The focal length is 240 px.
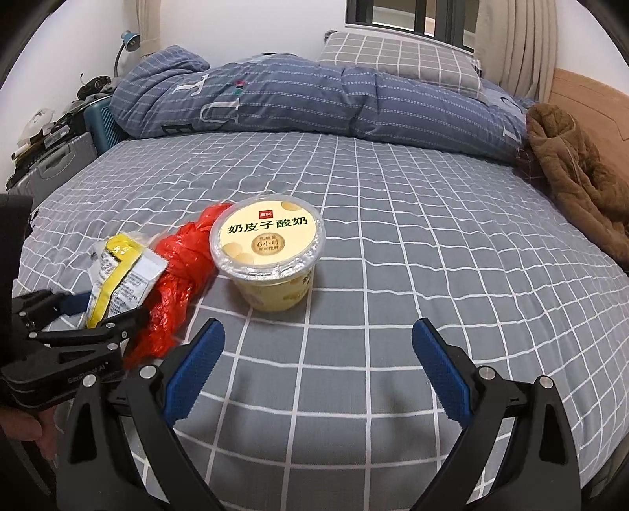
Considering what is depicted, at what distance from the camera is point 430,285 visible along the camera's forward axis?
0.746ft

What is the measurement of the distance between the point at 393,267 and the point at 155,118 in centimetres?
95.1

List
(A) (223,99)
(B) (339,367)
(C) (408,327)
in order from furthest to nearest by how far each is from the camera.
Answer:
1. (A) (223,99)
2. (C) (408,327)
3. (B) (339,367)

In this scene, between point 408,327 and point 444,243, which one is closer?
point 408,327

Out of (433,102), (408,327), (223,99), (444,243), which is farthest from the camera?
(223,99)

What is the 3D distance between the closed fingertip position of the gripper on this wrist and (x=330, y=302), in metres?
0.08

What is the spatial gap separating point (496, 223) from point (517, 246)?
60mm

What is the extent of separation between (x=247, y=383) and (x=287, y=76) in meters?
0.71

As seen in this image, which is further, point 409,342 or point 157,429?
point 409,342

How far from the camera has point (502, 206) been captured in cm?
38.8

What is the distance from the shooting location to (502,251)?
274 millimetres

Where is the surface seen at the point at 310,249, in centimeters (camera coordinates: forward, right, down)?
(16.3, -0.7, -0.5)

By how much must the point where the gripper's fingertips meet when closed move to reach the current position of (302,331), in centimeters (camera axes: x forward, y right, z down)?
(5.7, -1.6, 2.3)

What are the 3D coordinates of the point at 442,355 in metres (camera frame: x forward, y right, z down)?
(0.082, 0.048, 0.039)

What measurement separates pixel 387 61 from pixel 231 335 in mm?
904

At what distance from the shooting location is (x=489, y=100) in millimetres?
557

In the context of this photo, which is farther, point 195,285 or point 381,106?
point 381,106

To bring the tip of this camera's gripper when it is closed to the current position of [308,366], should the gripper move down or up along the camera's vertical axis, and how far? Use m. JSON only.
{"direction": "down", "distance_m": 0.044}

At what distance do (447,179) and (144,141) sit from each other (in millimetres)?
1017

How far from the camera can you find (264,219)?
0.602 ft

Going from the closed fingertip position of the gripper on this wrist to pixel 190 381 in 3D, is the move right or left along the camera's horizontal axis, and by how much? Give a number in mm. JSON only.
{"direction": "left", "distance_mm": 50}

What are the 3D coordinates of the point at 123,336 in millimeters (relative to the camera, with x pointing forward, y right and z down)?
(120, -137, 55)

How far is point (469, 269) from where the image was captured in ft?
0.81

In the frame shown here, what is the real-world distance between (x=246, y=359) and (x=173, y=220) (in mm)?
233

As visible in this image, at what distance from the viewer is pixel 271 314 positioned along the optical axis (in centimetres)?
19.8

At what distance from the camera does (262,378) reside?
0.15 meters

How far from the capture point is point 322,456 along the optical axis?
112mm
